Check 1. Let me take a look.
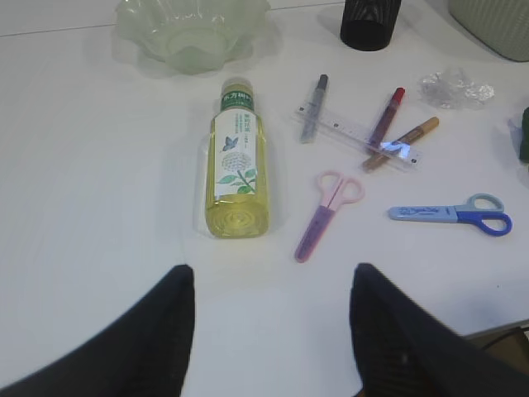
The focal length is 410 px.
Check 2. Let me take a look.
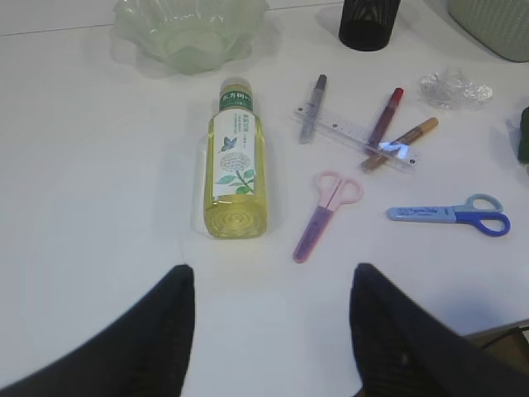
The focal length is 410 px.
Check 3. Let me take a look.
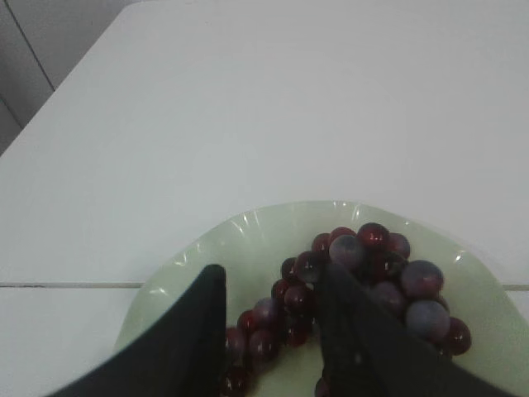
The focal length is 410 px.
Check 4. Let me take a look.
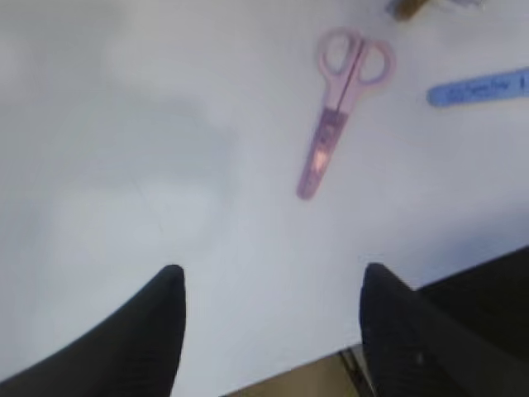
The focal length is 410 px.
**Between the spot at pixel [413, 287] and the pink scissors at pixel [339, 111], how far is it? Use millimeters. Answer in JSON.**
{"estimate_mm": 142}

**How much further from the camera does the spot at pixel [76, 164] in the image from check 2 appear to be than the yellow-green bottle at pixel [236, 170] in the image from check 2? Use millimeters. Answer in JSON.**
{"estimate_mm": 89}

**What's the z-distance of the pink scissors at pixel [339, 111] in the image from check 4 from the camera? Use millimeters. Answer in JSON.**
{"estimate_mm": 285}

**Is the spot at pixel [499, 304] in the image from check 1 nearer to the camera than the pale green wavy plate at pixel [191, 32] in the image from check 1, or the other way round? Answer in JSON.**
{"estimate": "spot at pixel [499, 304] in the image from check 1"}

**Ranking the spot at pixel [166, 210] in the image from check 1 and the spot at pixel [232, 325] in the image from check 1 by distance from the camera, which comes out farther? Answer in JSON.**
{"estimate": "spot at pixel [166, 210] in the image from check 1"}

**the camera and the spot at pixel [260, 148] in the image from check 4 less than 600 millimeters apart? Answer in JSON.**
{"estimate": true}

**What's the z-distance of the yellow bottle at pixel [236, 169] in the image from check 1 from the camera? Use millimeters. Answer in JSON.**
{"estimate_mm": 385}

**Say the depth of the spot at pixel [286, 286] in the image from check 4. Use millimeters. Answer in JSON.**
{"estimate_mm": 310}

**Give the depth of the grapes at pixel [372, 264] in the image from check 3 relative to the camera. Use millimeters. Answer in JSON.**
{"estimate_mm": 217}

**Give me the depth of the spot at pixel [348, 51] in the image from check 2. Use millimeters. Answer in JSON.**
{"estimate_mm": 620}

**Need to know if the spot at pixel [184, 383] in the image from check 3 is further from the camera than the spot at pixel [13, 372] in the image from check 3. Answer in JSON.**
{"estimate": false}

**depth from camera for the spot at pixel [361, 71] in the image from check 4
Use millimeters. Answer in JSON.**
{"estimate_mm": 284}

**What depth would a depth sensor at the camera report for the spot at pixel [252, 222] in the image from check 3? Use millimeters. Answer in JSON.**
{"estimate_mm": 282}

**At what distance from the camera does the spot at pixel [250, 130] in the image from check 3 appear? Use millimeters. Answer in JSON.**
{"estimate_mm": 433}

